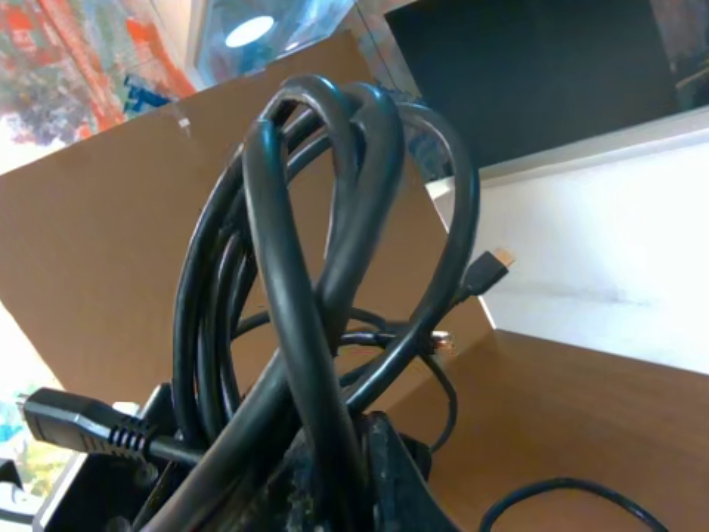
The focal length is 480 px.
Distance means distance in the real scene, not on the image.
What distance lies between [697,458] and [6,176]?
1.102 m

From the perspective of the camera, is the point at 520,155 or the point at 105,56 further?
the point at 105,56

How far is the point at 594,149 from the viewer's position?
0.712 m

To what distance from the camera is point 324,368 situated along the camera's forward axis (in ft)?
0.241

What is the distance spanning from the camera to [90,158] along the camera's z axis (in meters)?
0.835

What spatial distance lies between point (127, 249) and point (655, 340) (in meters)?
0.918

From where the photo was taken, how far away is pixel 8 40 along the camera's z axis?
6.723ft

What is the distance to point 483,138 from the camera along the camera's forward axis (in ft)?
3.335

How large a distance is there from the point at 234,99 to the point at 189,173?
16.9 cm

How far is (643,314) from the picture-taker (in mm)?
769

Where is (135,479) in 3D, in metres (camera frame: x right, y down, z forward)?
(-0.081, 0.079, 0.176)

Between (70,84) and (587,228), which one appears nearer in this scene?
(587,228)

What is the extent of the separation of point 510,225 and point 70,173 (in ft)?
2.661

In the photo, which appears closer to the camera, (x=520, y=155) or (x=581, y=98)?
(x=581, y=98)

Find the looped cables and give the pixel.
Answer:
(318, 222)

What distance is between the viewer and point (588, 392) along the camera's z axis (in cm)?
82.1

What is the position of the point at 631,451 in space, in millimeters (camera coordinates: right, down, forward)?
(390, 261, 667)

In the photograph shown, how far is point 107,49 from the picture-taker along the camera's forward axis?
2228 millimetres
